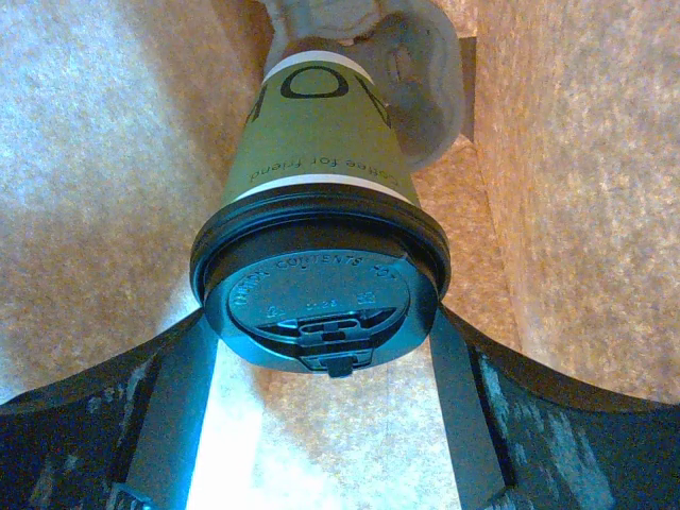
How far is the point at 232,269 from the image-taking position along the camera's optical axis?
110mm

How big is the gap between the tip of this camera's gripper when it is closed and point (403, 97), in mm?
187

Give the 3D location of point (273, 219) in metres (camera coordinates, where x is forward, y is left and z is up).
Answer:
(0.111, 0.018, 0.010)

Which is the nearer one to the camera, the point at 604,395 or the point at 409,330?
the point at 604,395

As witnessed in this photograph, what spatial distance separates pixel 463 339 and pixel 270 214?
2.39 inches

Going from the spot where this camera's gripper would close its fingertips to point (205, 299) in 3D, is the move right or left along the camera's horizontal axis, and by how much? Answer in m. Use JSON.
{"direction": "left", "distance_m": 0.033}

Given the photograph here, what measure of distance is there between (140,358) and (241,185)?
0.193ft

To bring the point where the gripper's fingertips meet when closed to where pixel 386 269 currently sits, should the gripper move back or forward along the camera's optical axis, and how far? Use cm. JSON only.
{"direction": "back", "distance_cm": 3.4}

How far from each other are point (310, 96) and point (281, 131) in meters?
0.02

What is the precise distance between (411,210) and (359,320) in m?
0.04

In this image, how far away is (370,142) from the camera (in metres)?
0.14

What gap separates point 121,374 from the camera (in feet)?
0.28

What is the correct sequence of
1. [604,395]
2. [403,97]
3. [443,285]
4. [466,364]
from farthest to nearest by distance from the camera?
[403,97] > [443,285] > [466,364] > [604,395]

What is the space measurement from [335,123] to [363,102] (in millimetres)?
24

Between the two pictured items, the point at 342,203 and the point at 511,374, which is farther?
the point at 342,203

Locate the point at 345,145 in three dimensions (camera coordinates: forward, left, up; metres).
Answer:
(0.132, -0.001, 0.035)

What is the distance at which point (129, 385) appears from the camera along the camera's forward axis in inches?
3.27

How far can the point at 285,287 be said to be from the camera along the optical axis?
116 millimetres

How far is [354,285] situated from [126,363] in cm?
6.0

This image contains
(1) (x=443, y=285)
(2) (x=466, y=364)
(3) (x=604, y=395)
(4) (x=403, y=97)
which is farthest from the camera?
(4) (x=403, y=97)

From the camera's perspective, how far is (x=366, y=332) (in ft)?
0.42

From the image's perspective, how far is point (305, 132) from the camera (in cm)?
13.7

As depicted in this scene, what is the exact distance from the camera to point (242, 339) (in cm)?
12.6

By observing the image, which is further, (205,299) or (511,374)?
(205,299)

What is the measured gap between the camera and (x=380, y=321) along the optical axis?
128 mm

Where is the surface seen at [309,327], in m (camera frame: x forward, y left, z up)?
(0.116, 0.009, -0.020)

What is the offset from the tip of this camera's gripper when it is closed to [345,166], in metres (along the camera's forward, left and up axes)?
(-0.025, -0.007, 0.047)
